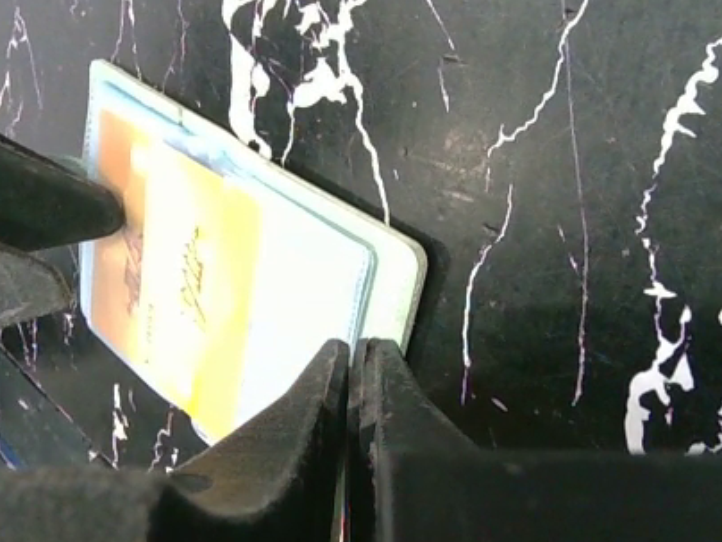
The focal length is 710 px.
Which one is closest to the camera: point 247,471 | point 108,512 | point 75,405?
point 108,512

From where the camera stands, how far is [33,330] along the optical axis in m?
0.347

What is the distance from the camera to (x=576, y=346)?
0.143 m

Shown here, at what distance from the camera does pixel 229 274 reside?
8.19 inches

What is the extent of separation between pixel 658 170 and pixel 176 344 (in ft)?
0.541

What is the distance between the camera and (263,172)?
19.6cm

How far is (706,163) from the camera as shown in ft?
0.387

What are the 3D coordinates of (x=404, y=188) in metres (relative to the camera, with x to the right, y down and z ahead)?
(0.011, -0.019, 0.166)

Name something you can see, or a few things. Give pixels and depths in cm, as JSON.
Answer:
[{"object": "card holder", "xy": [401, 274], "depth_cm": 16.7}]

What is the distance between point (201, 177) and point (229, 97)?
2.5cm

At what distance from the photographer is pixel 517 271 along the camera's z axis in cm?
14.9

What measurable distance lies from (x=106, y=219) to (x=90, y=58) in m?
0.062

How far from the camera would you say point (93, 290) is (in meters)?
0.270

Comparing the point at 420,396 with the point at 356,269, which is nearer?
the point at 420,396

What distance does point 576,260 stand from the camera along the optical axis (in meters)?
0.139

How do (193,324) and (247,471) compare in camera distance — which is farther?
(193,324)

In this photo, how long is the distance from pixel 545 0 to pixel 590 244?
4.7cm

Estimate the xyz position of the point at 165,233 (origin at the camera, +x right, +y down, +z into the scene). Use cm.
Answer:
(-6.2, -1.2, 22.8)
